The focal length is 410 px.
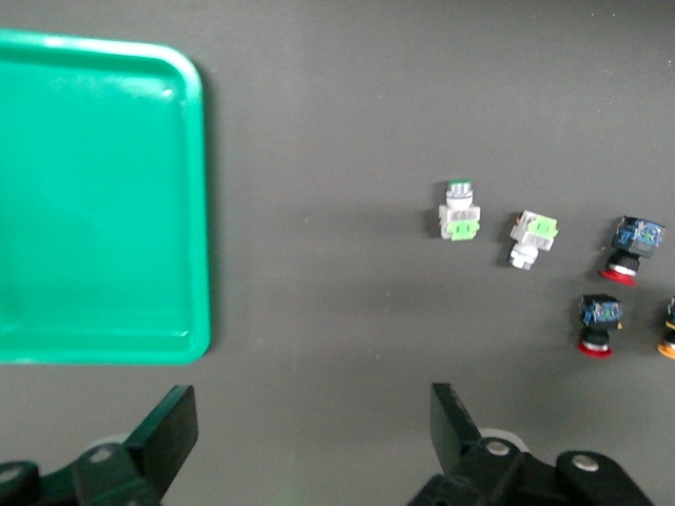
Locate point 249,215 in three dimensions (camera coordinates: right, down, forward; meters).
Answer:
(-0.100, -0.046, 0.447)

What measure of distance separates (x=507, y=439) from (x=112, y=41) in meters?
0.670

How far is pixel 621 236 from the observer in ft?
1.567

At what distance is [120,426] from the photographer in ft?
1.708

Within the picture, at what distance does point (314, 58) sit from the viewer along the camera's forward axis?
0.402m

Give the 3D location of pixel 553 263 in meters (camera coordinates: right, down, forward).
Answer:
(0.259, 0.007, 0.496)

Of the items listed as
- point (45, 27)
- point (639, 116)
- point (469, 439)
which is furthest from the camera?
point (639, 116)

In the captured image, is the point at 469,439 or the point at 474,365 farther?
the point at 474,365

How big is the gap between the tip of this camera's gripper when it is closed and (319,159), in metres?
0.317

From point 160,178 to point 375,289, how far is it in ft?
0.875

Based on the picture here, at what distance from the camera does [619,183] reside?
1.541ft

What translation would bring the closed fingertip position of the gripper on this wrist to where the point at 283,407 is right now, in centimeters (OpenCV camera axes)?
(-6.5, 13.3, 36.7)

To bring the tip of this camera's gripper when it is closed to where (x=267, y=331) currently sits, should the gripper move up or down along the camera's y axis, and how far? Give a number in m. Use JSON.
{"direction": "down", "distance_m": 0.027}

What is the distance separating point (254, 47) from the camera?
39.4 centimetres

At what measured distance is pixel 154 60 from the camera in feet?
1.206

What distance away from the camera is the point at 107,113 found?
0.401 metres

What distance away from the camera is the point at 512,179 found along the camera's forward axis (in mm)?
458

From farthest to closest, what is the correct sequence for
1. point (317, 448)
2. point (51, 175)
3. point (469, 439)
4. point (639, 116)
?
1. point (317, 448)
2. point (639, 116)
3. point (51, 175)
4. point (469, 439)

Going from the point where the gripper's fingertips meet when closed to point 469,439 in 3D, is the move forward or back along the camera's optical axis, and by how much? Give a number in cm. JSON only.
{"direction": "back", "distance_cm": 4.9}

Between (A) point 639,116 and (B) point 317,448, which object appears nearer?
(A) point 639,116

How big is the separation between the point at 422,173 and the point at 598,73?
0.694 feet

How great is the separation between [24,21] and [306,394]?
0.488 metres

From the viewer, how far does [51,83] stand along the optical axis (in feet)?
1.274

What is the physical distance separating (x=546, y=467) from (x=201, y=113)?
0.385 m

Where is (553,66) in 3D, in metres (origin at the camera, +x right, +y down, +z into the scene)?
(0.222, -0.199, 0.423)

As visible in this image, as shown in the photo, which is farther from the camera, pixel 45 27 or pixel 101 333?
pixel 101 333

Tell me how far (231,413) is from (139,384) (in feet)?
0.392
